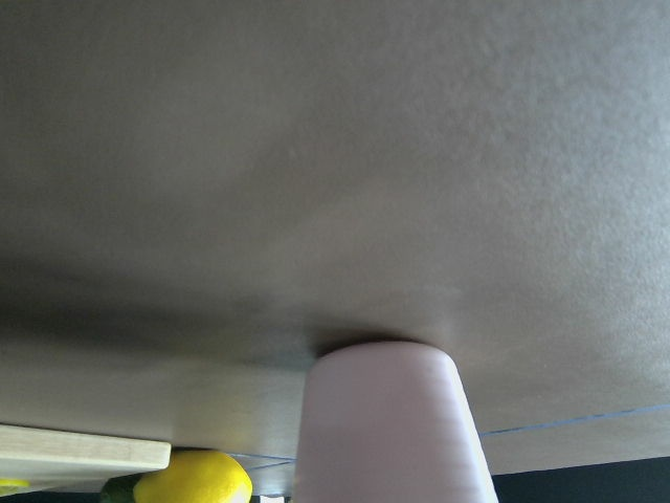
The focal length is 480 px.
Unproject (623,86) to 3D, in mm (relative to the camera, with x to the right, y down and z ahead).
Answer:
(44, -25, 74)

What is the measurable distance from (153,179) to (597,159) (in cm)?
8.2

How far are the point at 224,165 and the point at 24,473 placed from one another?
0.340m

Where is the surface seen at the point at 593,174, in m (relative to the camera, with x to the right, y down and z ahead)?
(0.049, -0.015, 0.093)

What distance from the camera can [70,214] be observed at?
9.7 cm

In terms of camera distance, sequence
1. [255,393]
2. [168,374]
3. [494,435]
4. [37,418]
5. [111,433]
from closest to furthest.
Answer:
[168,374] < [255,393] < [37,418] < [111,433] < [494,435]

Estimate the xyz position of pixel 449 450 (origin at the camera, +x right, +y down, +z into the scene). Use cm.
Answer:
(3.4, 6.1, 14.7)

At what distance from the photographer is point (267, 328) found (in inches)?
6.18

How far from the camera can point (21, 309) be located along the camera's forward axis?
0.444ft

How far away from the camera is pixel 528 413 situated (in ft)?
0.998

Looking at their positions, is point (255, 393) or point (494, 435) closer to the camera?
point (255, 393)

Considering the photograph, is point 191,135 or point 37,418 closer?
point 191,135

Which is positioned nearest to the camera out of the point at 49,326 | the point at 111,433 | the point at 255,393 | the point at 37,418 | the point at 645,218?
the point at 645,218

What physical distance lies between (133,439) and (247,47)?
32.0 cm

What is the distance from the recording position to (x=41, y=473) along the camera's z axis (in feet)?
1.062

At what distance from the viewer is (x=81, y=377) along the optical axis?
0.195 meters

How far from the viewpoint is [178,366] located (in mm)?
187

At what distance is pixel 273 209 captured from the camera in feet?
0.323

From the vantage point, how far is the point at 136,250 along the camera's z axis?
0.362ft

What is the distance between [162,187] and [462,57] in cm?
5.7

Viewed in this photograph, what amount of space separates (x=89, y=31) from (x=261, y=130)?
1.07 inches

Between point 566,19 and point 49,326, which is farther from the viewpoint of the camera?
point 49,326
